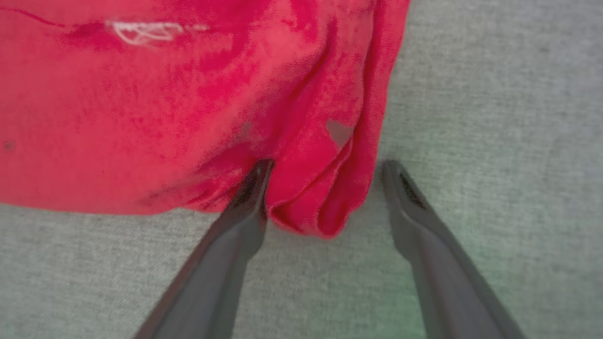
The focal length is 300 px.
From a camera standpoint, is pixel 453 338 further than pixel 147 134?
No

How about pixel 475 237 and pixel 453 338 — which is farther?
pixel 475 237

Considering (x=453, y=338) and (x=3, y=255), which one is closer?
(x=453, y=338)

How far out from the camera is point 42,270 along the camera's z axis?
105 millimetres

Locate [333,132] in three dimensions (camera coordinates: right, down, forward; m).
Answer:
(0.009, -0.011, 0.083)

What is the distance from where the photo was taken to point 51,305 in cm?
10.6

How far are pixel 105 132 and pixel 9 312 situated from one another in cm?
7.9

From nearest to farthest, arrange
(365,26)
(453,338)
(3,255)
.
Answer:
(453,338) < (365,26) < (3,255)

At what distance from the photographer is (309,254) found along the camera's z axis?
9.5cm

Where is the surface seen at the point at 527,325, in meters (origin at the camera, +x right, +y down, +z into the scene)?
(0.074, 0.052, 0.092)

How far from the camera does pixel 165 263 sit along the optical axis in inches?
3.92

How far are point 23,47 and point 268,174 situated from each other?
3.77 inches

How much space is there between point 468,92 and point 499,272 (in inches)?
2.31

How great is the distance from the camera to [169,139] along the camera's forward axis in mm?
89

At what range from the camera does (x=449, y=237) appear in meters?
0.07

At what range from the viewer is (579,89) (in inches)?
3.30

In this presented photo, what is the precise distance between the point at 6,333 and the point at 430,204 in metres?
0.16

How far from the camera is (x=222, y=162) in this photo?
0.295 feet

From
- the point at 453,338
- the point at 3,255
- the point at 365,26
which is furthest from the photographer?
the point at 3,255

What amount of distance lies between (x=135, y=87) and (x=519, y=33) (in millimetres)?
121

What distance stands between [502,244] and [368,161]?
0.05 metres

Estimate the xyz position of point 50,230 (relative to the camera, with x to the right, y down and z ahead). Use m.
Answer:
(-0.085, 0.020, 0.103)

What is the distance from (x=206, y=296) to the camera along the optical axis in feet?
0.21
